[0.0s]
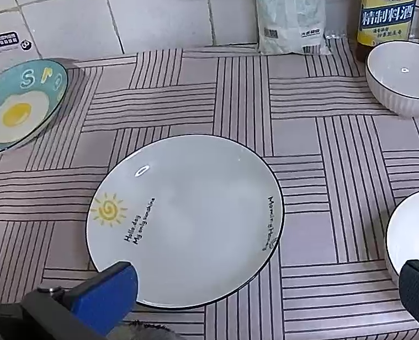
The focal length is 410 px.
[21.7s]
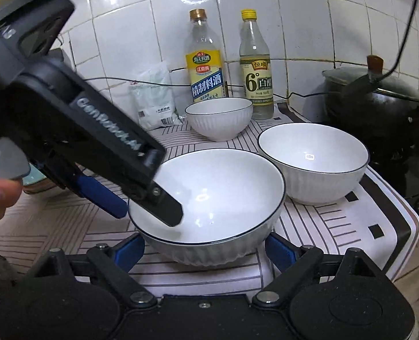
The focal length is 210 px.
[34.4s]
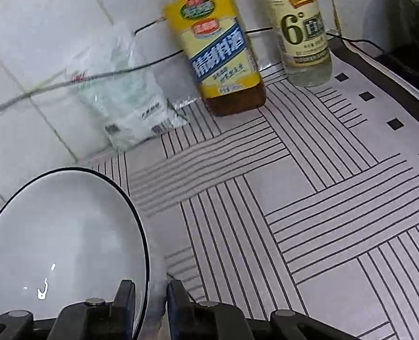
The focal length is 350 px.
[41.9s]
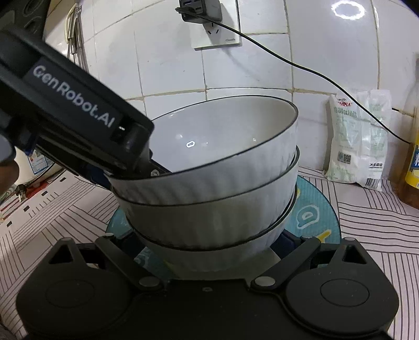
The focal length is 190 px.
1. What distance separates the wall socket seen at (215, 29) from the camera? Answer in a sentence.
Measured from the camera, the wall socket seen at (215, 29) is 24.6 cm away.
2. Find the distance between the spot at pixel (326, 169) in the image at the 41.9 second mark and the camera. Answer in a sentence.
The spot at pixel (326, 169) in the image at the 41.9 second mark lies at roughly 29.6 cm from the camera.
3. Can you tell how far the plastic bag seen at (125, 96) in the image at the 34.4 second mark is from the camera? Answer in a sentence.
The plastic bag seen at (125, 96) in the image at the 34.4 second mark lies at roughly 41.0 cm from the camera.
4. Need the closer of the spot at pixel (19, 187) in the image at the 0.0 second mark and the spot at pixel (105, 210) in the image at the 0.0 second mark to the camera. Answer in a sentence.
Of the spot at pixel (19, 187) in the image at the 0.0 second mark and the spot at pixel (105, 210) in the image at the 0.0 second mark, the lower depth value goes to the spot at pixel (105, 210) in the image at the 0.0 second mark.
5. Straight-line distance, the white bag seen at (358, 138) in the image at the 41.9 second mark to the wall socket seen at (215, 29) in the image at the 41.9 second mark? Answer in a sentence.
The actual distance between the white bag seen at (358, 138) in the image at the 41.9 second mark and the wall socket seen at (215, 29) in the image at the 41.9 second mark is close to 27.7 cm.
